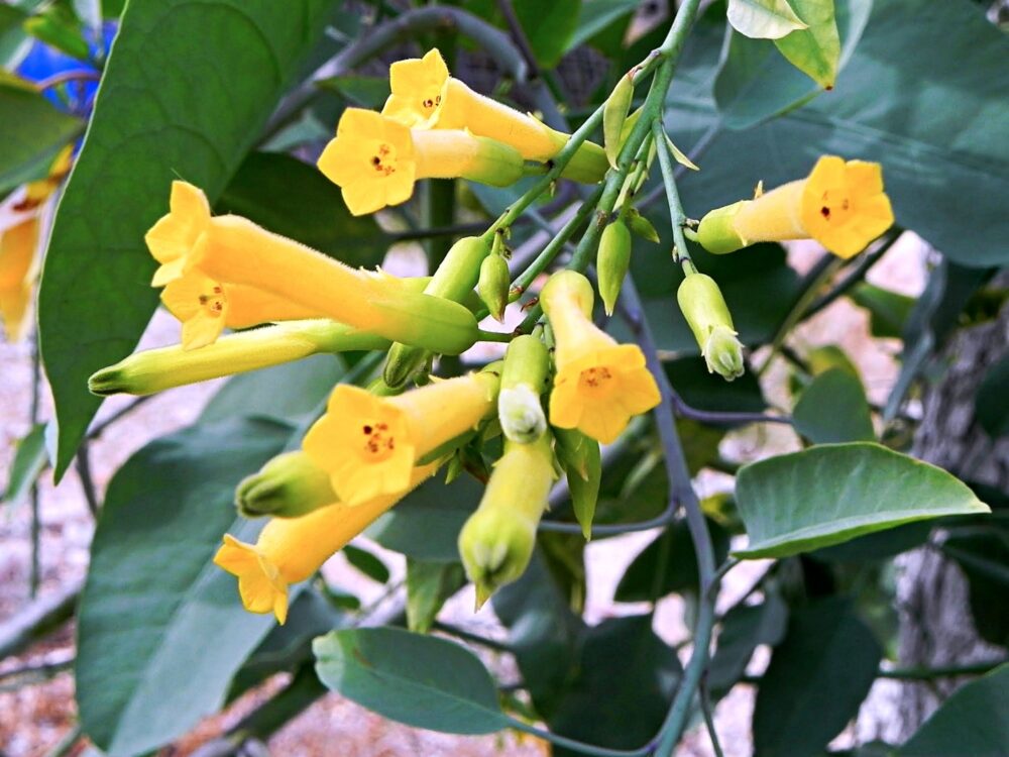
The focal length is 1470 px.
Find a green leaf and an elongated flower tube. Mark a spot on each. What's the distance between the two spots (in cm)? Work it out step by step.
Green leaf: at (841, 497), depth ~ 20.0 cm
Elongated flower tube: at (300, 276), depth ~ 18.1 cm
Offset in the image plane ~ 7.7 cm
Depth offset = 20.0 - 18.1 = 1.9 cm
Straight-line distance = sqrt(offset in the image plane**2 + depth offset**2) = sqrt(7.7**2 + 1.9**2) = 7.9 cm
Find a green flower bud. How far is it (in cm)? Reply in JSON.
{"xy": [508, 517], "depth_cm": 16.6}
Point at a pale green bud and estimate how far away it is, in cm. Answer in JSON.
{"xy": [285, 489], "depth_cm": 16.4}
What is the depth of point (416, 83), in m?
0.196
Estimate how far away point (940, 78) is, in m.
0.253
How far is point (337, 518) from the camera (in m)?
0.185
